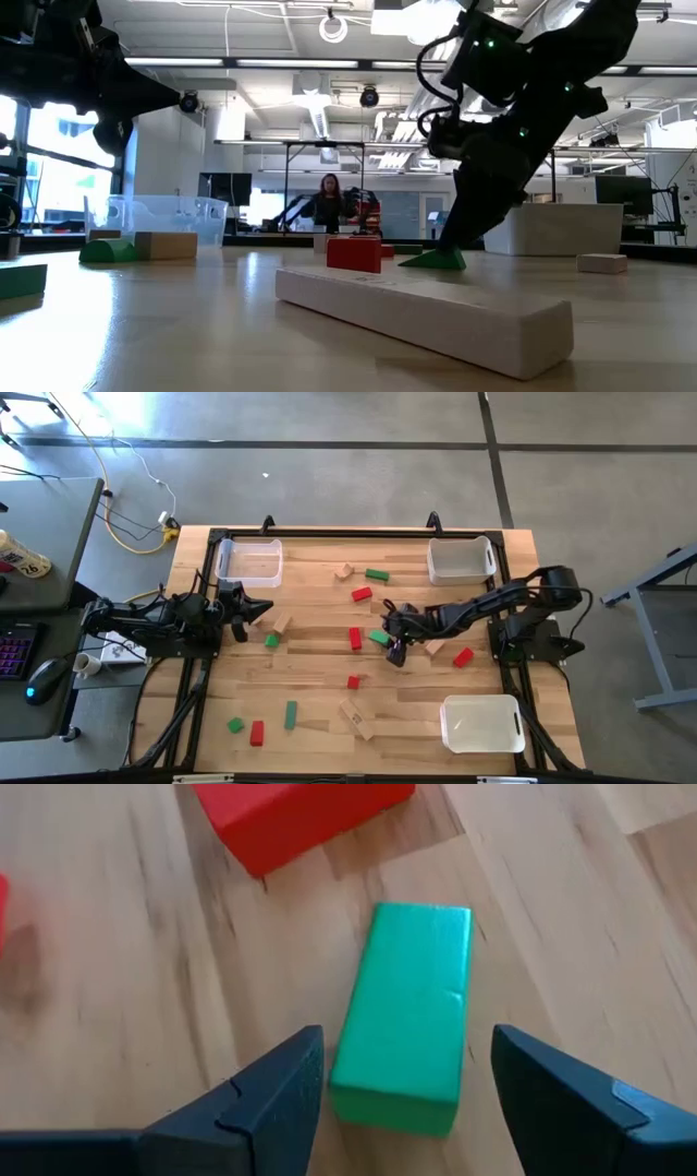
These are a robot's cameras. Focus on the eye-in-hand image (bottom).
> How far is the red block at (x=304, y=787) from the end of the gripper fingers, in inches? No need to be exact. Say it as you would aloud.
Three inches.
